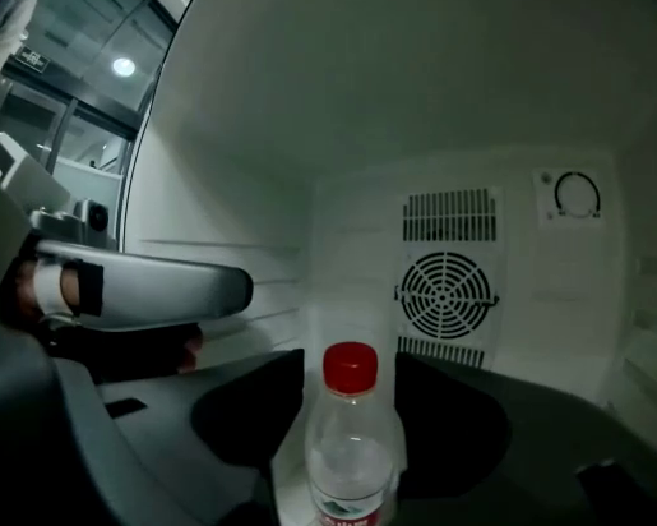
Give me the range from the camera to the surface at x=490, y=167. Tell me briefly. Somewhere near 125 mm.
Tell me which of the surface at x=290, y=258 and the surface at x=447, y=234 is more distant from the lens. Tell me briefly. The surface at x=290, y=258 is the more distant one.
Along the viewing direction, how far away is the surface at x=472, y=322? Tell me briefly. It's 137 mm away.
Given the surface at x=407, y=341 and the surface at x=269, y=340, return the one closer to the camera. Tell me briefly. Looks like the surface at x=407, y=341.
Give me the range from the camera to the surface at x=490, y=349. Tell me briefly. Approximately 127 mm.
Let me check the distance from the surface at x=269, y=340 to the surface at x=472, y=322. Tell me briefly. approx 218 mm
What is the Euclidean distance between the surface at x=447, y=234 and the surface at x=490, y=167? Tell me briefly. My estimate is 75 mm.
